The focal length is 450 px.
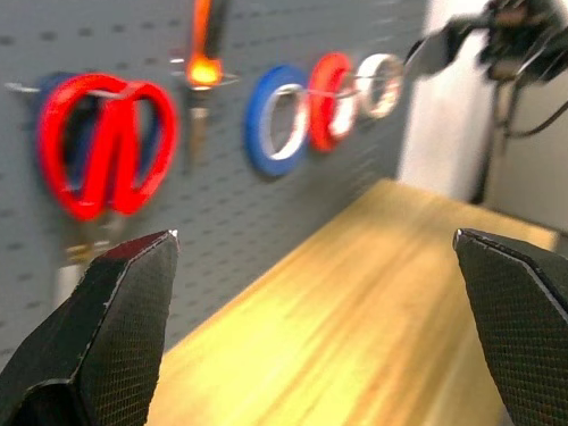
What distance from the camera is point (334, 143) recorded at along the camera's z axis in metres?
0.61

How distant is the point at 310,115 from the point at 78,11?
30.0cm

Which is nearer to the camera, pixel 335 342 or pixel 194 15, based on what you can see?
pixel 194 15

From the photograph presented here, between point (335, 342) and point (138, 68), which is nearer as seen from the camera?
point (138, 68)

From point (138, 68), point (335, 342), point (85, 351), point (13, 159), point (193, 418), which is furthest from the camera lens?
point (335, 342)

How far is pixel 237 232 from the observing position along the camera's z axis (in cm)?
52.4

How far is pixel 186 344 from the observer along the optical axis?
1.435 feet

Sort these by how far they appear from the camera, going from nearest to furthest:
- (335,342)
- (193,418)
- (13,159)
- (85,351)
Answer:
1. (85,351)
2. (13,159)
3. (193,418)
4. (335,342)

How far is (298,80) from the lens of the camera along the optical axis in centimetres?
47.5

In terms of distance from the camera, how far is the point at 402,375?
0.43m

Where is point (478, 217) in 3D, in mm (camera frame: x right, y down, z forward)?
(300, 7, 693)

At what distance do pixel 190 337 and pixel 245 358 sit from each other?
0.06 m

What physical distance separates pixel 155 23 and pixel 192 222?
0.19 metres

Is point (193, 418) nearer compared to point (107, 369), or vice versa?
point (107, 369)

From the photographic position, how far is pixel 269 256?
0.60 meters

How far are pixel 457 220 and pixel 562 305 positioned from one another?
2.126 feet

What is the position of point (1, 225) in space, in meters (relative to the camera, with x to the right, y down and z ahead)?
(-0.177, 0.008, 0.276)

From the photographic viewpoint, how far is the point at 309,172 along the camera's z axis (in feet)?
1.97

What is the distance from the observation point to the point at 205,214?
1.493 feet

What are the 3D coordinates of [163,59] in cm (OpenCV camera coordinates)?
(-8.9, -11.3, 32.5)

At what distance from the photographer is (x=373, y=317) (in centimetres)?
49.3

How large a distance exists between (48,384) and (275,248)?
0.55 m

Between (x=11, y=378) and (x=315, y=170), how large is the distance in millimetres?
566
